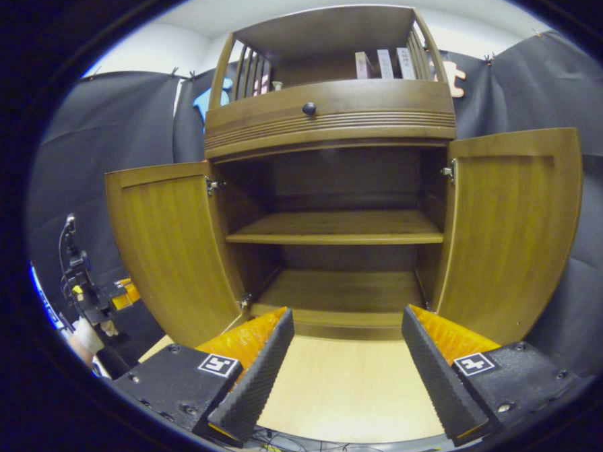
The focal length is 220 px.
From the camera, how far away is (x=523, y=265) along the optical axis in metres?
0.143

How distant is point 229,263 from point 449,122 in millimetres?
667

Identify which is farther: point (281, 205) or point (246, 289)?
point (281, 205)

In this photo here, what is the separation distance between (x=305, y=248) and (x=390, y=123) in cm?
64.1

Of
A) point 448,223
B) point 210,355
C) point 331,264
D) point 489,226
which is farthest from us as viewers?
point 331,264

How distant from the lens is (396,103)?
0.325 metres

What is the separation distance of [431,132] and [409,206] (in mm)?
438

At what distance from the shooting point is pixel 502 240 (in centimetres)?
19.1

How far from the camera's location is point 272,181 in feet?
2.756

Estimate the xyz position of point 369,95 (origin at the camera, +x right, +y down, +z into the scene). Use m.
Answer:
(0.119, -0.296, 0.339)

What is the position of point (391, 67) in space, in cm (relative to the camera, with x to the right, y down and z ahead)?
(24.4, -57.5, 45.4)

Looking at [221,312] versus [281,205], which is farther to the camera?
[281,205]

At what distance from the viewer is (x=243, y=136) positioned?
0.442 meters

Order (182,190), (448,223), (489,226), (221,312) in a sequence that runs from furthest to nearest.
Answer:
1. (221,312)
2. (182,190)
3. (448,223)
4. (489,226)

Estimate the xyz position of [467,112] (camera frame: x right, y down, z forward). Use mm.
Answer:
(764, -646, 664)

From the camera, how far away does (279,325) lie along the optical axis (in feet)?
0.411

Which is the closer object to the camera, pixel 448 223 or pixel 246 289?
pixel 448 223

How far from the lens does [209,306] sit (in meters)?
0.497

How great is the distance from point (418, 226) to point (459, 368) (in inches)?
19.41

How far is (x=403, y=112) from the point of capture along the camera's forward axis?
325mm

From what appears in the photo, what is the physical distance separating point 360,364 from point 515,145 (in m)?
0.631

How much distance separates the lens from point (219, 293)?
21.38 inches

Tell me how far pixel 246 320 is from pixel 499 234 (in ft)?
2.295
